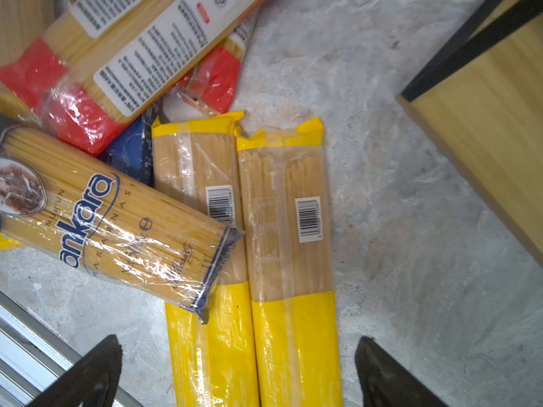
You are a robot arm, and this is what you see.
In the real scene, the surface at column 40, row 21 and the surface at column 104, row 55 are separated by 96mm, point to point.
Out of the surface at column 401, row 235 and the surface at column 300, row 277, closest to the camera is the surface at column 300, row 277.
Of the two, the surface at column 104, row 55 and the surface at column 319, row 343, the farther is the surface at column 319, row 343.
